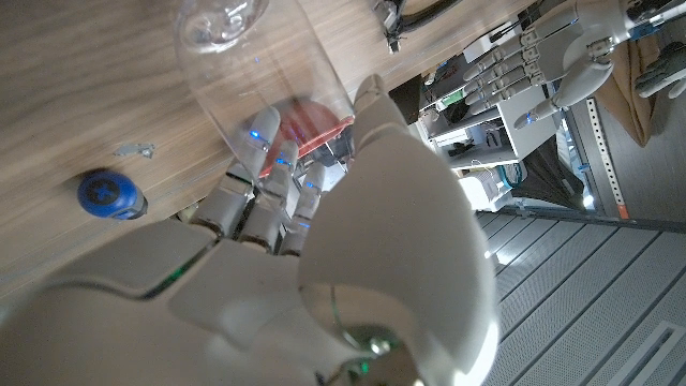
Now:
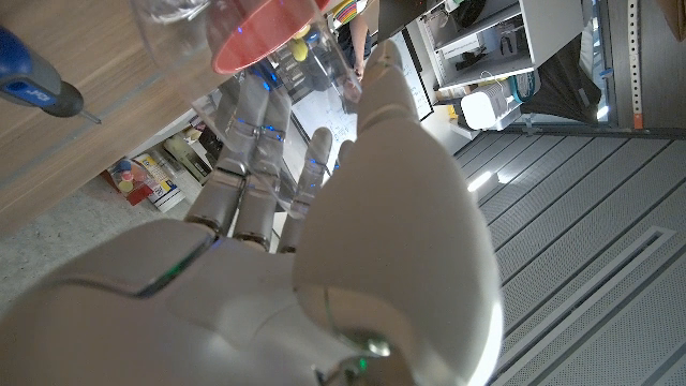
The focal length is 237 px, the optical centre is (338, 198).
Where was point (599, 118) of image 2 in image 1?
[586, 206]
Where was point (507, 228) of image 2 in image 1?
[514, 312]
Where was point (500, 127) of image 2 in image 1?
[494, 208]
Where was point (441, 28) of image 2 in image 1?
[433, 122]
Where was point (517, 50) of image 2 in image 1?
[501, 144]
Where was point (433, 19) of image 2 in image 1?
[426, 115]
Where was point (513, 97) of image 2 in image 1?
[503, 182]
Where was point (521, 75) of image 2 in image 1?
[508, 165]
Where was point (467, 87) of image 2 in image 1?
[460, 171]
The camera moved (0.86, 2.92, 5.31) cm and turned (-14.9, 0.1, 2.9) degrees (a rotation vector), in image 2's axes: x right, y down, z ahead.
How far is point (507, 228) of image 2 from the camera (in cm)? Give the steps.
Same point in image 1: (514, 312)
Lens distortion: small, but non-square pixels can throw off triangulation
Depth: about 173.0 cm
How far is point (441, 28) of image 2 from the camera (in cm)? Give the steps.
Same point in image 1: (433, 122)
Lens distortion: small, but non-square pixels can throw off triangulation
Depth: about 217.7 cm
